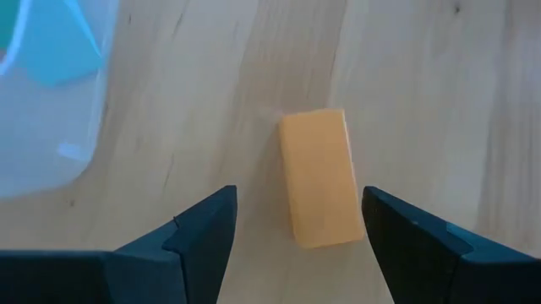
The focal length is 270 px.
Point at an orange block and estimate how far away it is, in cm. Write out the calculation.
Location: (319, 176)
Edges: (308, 111), (331, 245)
Span in pixels = √((331 - 308)² + (245 - 111)²) = 136 px
True span ≈ 6.4 cm
Distance from the camera = focal length · true span / span in pixels = 270 · 6.4 / 136 = 12.7 cm
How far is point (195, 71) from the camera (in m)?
0.14
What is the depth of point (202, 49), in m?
0.14
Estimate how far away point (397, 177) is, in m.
0.15
